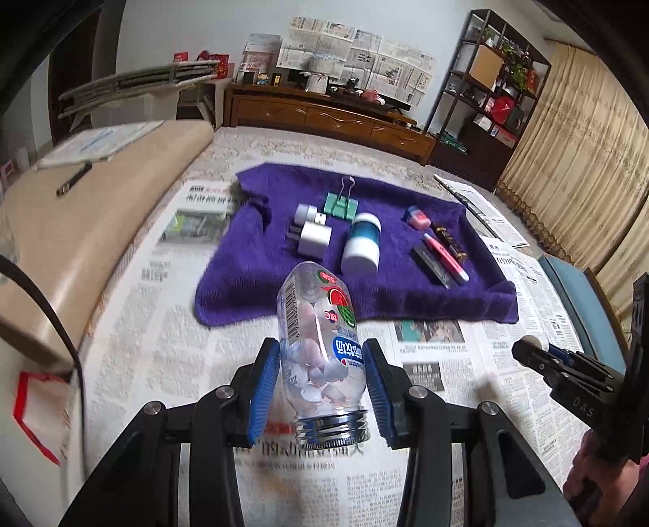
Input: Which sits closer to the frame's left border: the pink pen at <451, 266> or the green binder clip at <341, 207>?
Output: The green binder clip.
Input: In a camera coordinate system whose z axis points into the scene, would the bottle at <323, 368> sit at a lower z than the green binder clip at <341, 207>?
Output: Yes.
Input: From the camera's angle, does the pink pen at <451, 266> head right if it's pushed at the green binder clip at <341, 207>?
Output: No.
